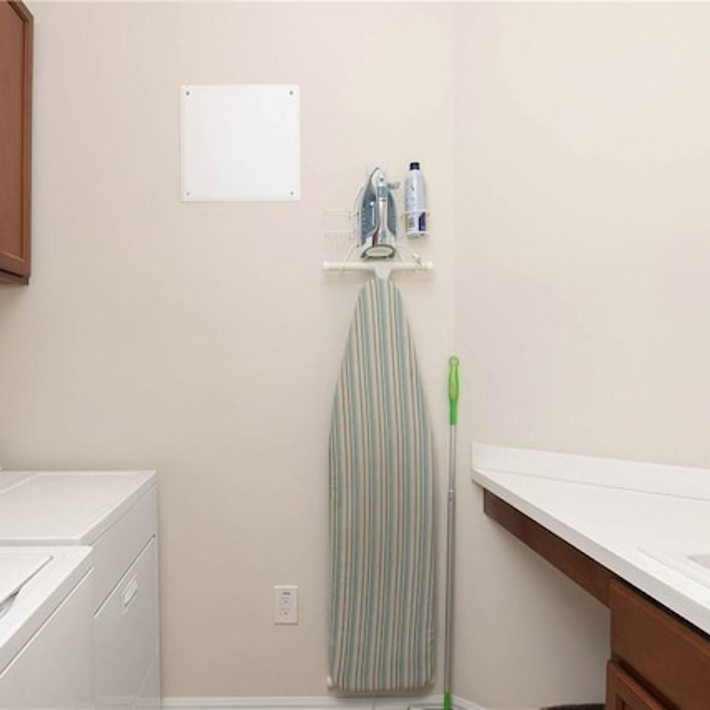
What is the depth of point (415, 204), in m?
1.66
